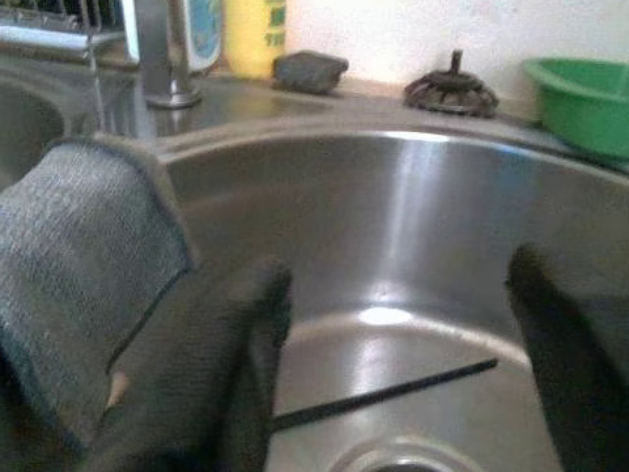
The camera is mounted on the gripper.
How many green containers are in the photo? There is one green container.
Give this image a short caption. Black stick in a metal sink
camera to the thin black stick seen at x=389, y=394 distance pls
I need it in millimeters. 376
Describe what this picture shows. A gripper's dark fingers reach over a round metal sink with a thin black stick in it, a grey cloth on its left edge, and a yellow bottle and a green tub behind it.
